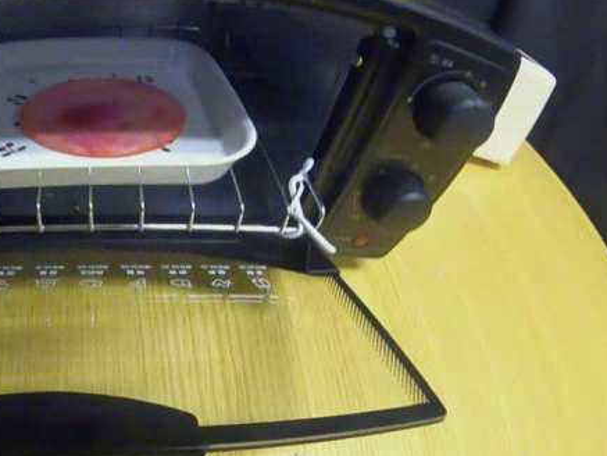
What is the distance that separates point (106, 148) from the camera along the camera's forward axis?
191 mm

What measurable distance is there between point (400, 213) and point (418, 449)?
5.56 inches

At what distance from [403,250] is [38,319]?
0.255 m

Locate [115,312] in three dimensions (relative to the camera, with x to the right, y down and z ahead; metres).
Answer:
(-0.092, 0.047, 0.207)

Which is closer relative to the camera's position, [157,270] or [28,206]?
[28,206]

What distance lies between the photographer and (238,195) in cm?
22.9

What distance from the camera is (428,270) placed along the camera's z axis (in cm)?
33.5

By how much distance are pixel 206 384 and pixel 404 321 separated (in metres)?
0.143

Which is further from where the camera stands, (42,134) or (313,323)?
(313,323)

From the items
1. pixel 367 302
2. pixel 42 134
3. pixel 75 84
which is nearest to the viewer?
pixel 42 134

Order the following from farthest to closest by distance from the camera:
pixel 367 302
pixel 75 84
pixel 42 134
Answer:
pixel 367 302 > pixel 75 84 > pixel 42 134

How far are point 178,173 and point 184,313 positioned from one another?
8.2 cm

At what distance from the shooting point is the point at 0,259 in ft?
0.639

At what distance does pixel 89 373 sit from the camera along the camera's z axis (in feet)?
0.587

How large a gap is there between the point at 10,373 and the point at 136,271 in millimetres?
91

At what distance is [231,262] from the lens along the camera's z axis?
0.812 feet

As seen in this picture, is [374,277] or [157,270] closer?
[157,270]

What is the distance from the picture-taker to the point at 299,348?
0.766 feet

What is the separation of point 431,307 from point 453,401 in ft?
0.244

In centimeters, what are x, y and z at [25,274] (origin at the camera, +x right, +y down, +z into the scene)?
(-14.1, 2.5, 20.1)

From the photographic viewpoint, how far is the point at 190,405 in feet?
0.614

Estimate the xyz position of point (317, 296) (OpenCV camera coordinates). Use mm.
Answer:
(9, 44, 262)

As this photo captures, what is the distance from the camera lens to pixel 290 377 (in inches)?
8.63
